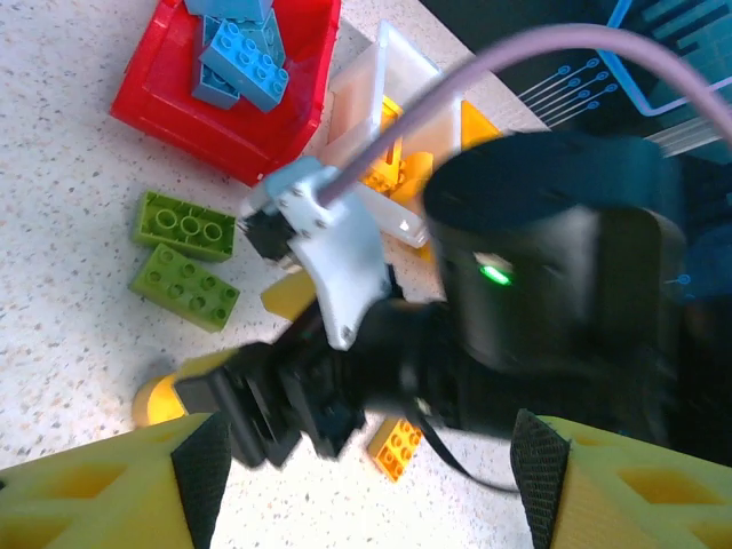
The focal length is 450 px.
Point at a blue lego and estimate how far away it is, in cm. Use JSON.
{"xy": [232, 56], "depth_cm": 32.6}
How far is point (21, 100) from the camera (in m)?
0.269
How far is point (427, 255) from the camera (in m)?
0.489
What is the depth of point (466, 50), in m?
0.697
